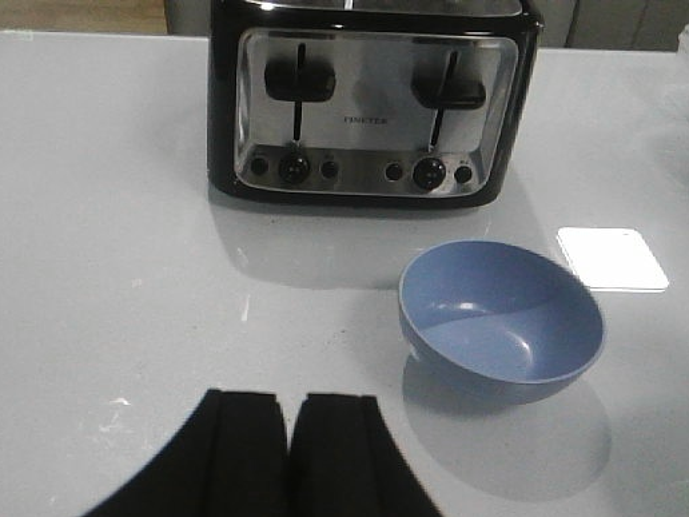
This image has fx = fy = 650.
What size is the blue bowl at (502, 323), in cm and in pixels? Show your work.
Real size ~ 13.1 cm
Opposite edges: (400, 291), (599, 352)
Apparent size = sqrt((599 - 400)**2 + (352 - 291)**2) = 208 px
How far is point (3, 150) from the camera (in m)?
0.653
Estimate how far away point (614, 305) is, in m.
0.531
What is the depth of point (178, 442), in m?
0.096
